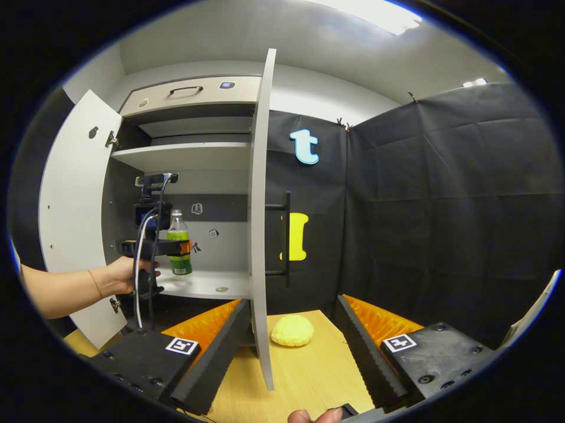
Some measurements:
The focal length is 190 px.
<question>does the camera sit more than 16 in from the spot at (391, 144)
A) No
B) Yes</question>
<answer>B)</answer>
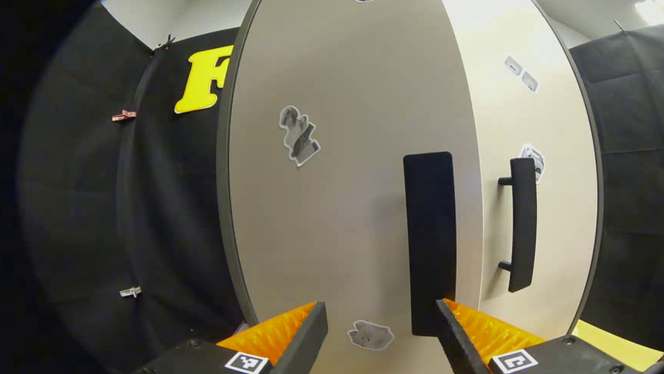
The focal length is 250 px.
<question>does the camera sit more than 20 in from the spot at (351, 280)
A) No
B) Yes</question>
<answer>A)</answer>
